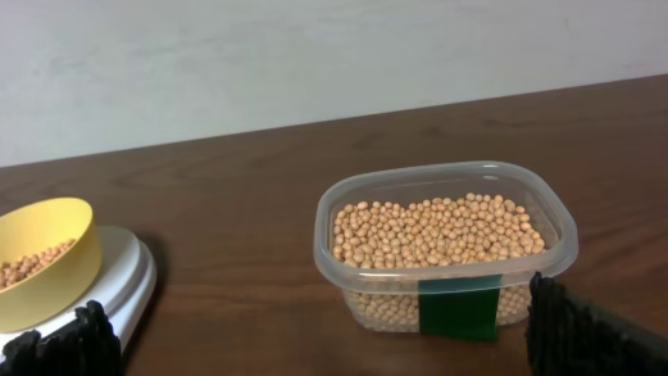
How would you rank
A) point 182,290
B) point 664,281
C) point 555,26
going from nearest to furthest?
1. point 664,281
2. point 182,290
3. point 555,26

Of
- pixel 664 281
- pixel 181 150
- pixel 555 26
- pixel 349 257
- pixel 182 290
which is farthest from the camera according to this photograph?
pixel 181 150

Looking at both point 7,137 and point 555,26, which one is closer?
point 555,26

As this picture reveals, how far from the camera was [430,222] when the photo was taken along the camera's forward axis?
0.307 m

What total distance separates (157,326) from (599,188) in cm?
41.1

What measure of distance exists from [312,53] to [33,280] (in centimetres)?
41.5

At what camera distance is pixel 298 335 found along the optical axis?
30.1cm

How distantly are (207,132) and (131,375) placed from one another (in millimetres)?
399

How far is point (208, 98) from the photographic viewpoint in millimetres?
590

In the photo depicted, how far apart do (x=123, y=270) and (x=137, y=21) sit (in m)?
0.361

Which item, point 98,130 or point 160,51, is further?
point 98,130

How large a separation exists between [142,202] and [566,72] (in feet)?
1.900

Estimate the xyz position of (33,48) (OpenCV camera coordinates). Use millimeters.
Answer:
(-418, -195, 547)

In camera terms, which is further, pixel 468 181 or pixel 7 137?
pixel 7 137

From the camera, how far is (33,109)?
1.958 feet

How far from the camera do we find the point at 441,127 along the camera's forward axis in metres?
0.550

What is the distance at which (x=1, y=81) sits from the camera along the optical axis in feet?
1.878

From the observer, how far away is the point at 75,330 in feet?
0.247

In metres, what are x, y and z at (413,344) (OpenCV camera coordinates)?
(0.053, 0.105, 0.284)

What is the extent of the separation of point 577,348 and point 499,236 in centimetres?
22.1

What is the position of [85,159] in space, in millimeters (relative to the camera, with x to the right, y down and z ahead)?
(-399, -45, 639)

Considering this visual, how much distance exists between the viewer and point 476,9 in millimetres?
531

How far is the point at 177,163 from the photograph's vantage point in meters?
0.575
